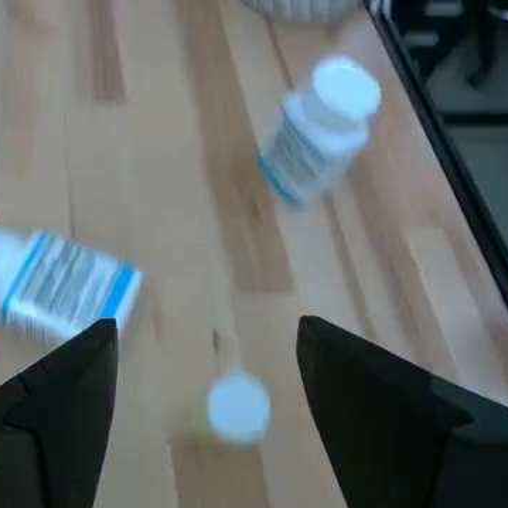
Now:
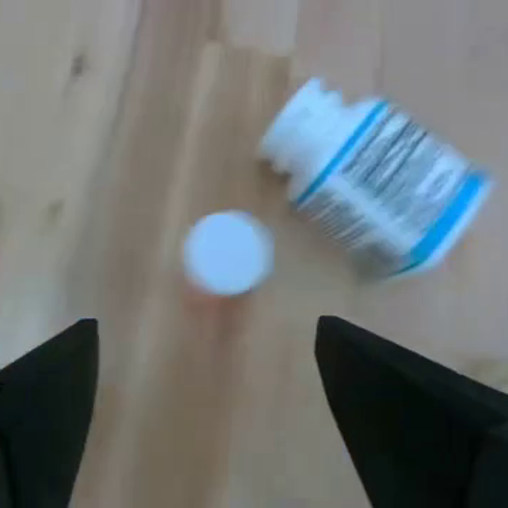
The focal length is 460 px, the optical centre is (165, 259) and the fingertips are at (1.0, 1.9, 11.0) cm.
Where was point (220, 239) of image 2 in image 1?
out of view
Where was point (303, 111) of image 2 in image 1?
out of view
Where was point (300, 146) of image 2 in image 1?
out of view
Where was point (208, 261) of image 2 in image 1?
out of view
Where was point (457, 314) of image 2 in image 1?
[166, 374]
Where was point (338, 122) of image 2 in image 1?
[12, 258]
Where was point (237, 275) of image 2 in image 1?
out of view
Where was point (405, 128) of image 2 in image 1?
[63, 250]
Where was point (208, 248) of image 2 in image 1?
out of view
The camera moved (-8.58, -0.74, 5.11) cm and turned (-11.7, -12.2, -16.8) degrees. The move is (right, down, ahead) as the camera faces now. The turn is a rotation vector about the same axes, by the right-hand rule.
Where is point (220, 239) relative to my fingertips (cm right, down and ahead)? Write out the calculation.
In image 1: out of view, so can't triangulate
Depth ~ 14.4 cm
Right of the camera = (x - centre x) * depth / focal length = (220 - 165) * 14.4 / 460 = 1.7 cm
Down from the camera = (y - centre y) * depth / focal length = (239 - 259) * 14.4 / 460 = -0.6 cm
From the fingertips = (right, down, depth) - fingertips = (1.7, -0.6, 14.4) - (1.0, 1.9, 11.0) = (0.7, -2.5, 3.4) cm
If I closed now, would that point be between the fingertips? no
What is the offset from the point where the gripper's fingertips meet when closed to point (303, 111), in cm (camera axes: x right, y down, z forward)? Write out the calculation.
In image 1: out of view, so can't triangulate
Depth ~ 18.0 cm
Right of the camera = (x - centre x) * depth / focal length = (303 - 165) * 18.0 / 460 = 5.4 cm
Down from the camera = (y - centre y) * depth / focal length = (111 - 259) * 18.0 / 460 = -5.8 cm
From the fingertips = (right, down, depth) - fingertips = (5.4, -5.8, 18.0) - (1.0, 1.9, 11.0) = (4.4, -7.7, 7.0) cm
If I closed now, would that point be between the fingertips? no
